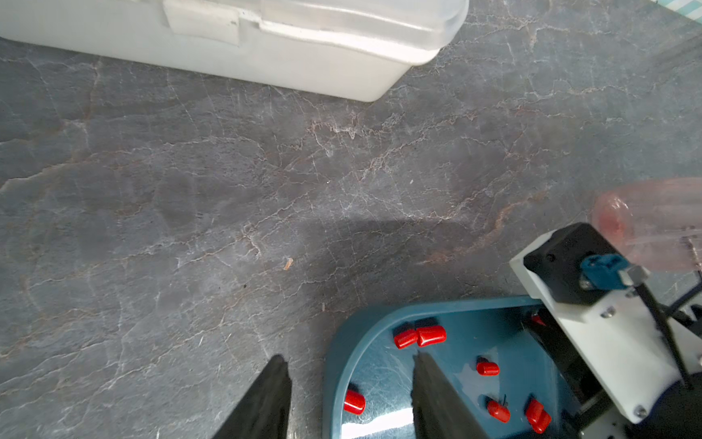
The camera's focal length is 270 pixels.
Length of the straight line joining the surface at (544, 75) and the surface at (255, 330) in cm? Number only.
37.5

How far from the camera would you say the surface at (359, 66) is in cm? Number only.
17.2

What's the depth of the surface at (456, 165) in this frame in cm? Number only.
25.1

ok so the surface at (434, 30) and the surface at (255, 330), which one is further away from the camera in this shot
surface at (255, 330)

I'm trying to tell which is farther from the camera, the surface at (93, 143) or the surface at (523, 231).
surface at (523, 231)

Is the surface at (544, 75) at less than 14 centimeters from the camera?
No

